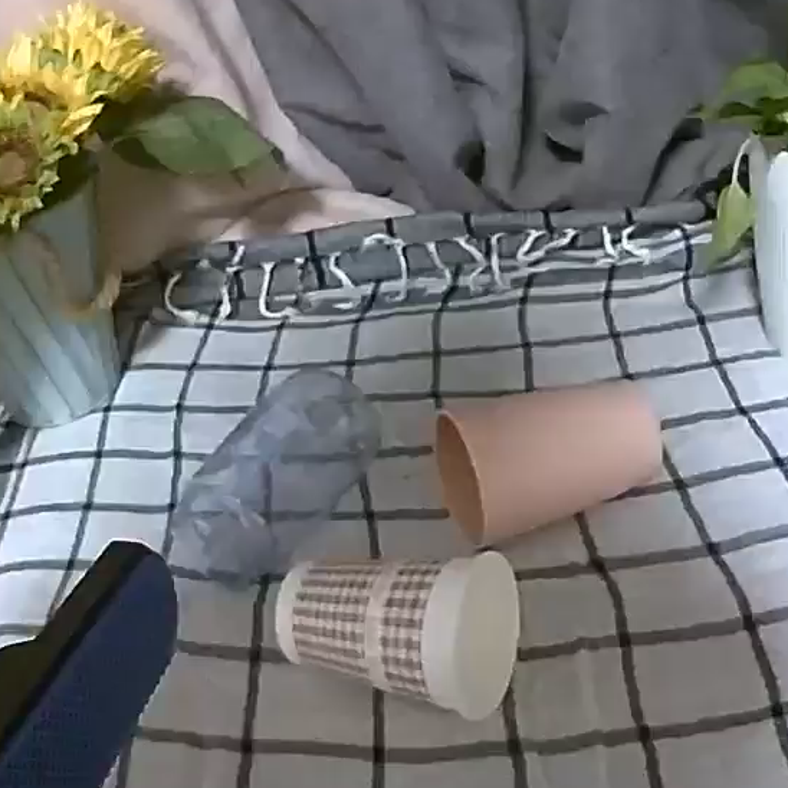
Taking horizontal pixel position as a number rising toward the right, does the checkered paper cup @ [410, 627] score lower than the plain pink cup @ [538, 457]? yes
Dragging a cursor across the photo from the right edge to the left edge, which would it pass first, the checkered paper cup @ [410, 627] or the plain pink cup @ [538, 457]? the plain pink cup
